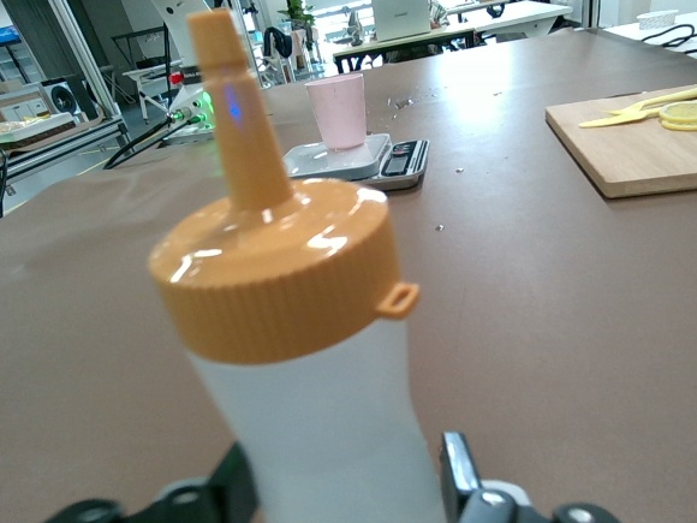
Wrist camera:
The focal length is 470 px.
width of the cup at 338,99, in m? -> about 0.065m
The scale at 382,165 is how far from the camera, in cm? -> about 58.1cm
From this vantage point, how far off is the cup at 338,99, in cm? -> about 57.2cm
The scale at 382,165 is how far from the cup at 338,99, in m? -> about 0.097m
